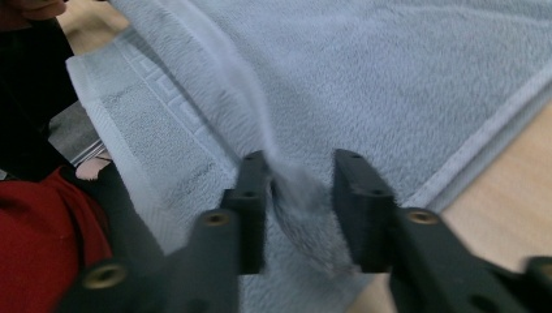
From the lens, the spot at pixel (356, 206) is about 78 mm away.
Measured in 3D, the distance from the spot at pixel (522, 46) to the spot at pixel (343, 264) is 170 mm.
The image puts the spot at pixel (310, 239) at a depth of 101 mm.
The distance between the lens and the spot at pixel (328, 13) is 233 mm.
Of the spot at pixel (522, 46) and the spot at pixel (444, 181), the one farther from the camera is the spot at pixel (522, 46).
